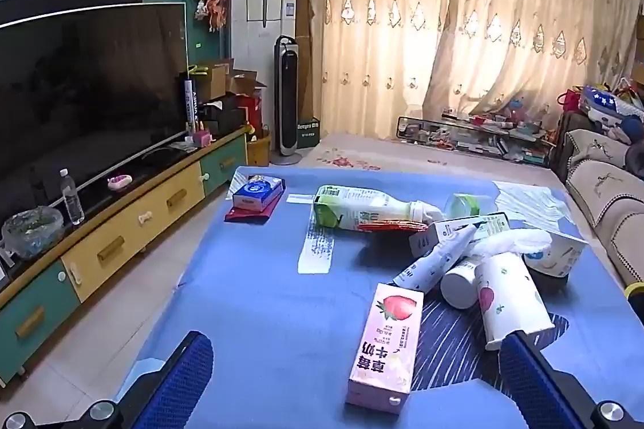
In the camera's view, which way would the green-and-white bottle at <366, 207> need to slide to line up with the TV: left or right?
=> left
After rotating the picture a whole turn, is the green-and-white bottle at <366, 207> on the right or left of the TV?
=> right
